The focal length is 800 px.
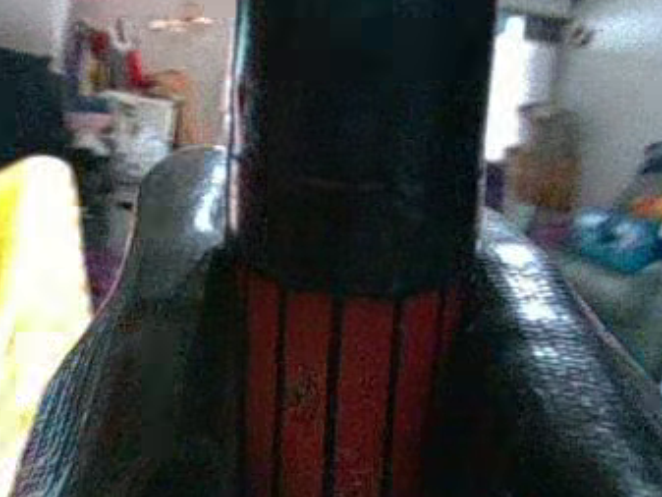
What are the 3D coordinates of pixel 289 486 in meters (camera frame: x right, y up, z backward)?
(-0.004, -0.021, -0.073)

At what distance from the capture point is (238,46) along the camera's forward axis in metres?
0.063

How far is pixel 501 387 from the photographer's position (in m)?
0.064

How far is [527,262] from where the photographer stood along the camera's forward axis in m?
0.073

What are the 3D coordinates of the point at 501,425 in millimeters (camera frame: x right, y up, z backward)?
(13, -13, -63)

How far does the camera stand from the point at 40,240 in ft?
3.542

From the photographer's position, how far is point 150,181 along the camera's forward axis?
8.5cm

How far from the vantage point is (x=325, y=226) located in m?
0.063

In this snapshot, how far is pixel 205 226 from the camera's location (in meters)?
0.073

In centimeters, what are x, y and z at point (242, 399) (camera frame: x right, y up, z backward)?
(-0.8, -1.3, -7.0)

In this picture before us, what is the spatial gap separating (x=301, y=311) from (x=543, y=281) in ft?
0.072

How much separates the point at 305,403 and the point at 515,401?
0.017 metres

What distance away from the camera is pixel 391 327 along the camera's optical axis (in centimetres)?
6.6

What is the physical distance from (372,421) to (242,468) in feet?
0.043

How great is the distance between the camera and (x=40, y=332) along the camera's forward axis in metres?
1.101

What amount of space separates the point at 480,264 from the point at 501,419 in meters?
0.015
